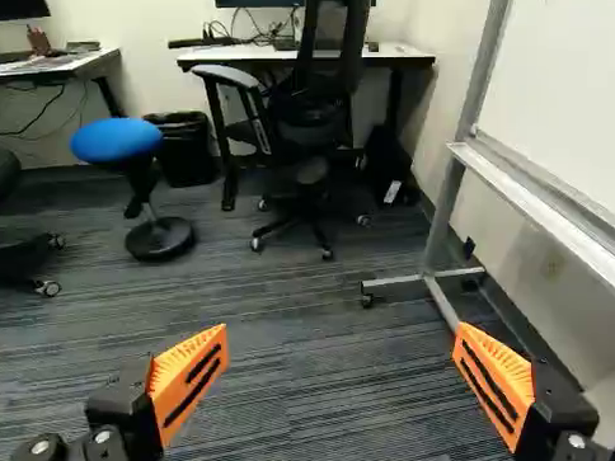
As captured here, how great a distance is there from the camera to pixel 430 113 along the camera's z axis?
1.71 m

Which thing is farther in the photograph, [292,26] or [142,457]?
[292,26]

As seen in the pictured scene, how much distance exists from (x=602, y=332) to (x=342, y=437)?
793 millimetres

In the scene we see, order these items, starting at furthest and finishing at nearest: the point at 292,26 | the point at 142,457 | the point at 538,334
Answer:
the point at 292,26 → the point at 538,334 → the point at 142,457

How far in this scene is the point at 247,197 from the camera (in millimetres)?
2020

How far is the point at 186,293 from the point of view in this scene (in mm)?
1348

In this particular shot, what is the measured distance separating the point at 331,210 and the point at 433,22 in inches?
44.07

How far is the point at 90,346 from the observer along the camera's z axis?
1.15 metres

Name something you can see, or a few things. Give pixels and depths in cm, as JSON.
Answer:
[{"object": "office chair", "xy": [311, 123], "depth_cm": 127.7}, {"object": "blue stool", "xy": [117, 141], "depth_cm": 119.5}, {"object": "desk", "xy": [405, 52], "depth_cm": 168.5}, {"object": "black bin", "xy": [184, 150], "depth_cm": 200.0}]

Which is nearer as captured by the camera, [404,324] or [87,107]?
[404,324]

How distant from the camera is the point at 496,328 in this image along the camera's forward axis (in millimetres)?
1100

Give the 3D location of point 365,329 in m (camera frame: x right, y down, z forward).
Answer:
(0.227, 0.389, 1.139)

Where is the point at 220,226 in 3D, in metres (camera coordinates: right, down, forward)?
(-0.484, -0.017, 1.758)

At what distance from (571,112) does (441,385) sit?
2.758 ft

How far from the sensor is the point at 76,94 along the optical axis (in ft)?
6.62

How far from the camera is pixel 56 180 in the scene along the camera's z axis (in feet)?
7.38

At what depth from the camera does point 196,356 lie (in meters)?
0.15

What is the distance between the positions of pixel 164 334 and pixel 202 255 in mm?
466
